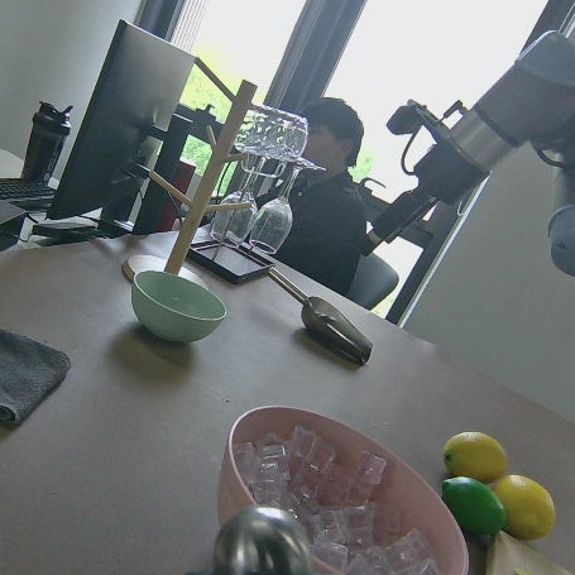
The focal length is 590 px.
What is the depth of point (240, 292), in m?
1.083
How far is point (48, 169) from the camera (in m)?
1.506
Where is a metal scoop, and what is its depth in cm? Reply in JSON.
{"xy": [326, 322], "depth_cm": 101.2}
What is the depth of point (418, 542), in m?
0.463
